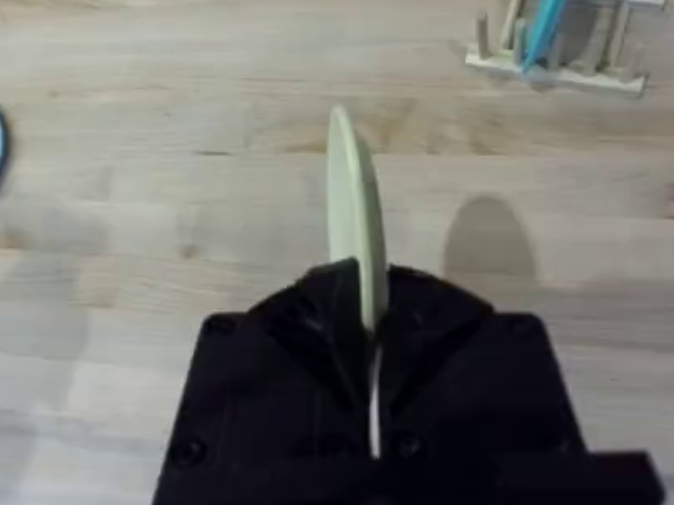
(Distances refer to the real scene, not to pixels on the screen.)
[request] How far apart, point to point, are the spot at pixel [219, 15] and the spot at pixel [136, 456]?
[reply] The distance is about 37.6 cm.
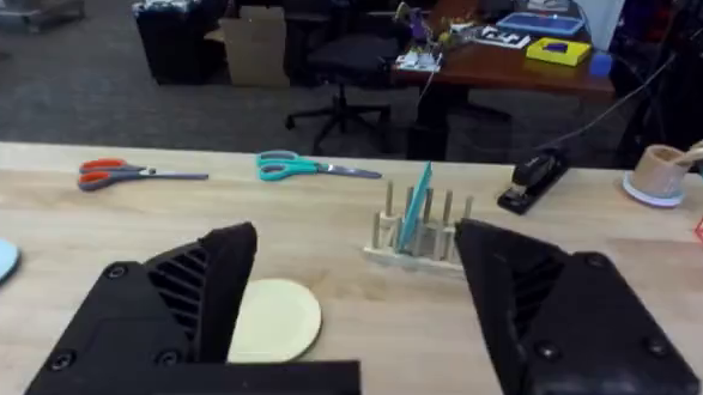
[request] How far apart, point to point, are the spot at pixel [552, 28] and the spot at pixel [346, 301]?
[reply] The distance is about 165.3 cm.
